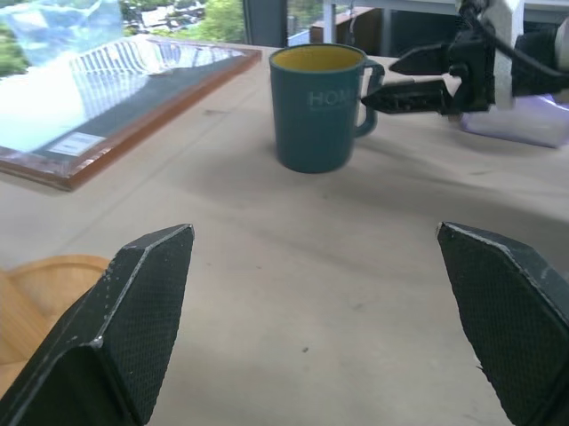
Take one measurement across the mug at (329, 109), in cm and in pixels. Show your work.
Physical span ≈ 10.8 cm
Edges: (325, 44), (334, 169)
Span in the image = √((334 − 325)² + (169 − 44)²) = 125 px
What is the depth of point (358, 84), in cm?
27.4
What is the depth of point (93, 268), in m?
0.21
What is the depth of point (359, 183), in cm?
30.0
